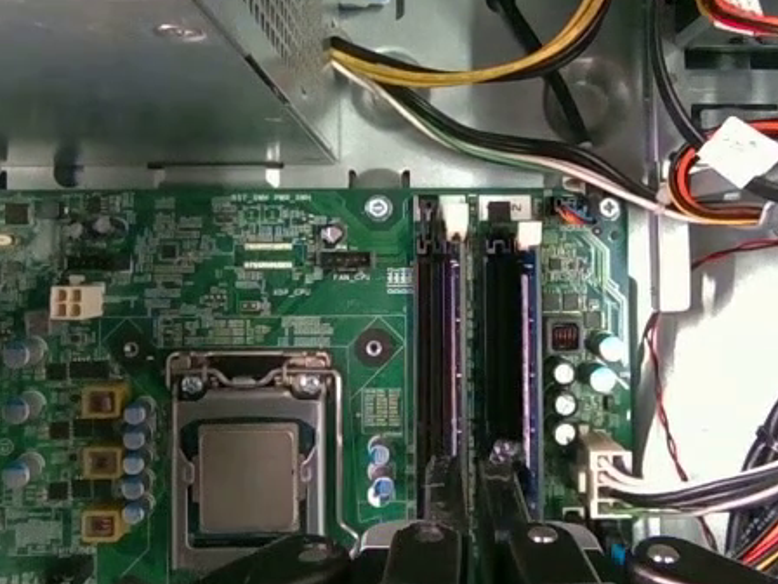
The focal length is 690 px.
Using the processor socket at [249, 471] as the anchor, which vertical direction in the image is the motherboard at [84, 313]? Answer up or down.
up
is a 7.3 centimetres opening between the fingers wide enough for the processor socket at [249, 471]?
yes
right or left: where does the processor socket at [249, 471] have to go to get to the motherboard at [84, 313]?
left
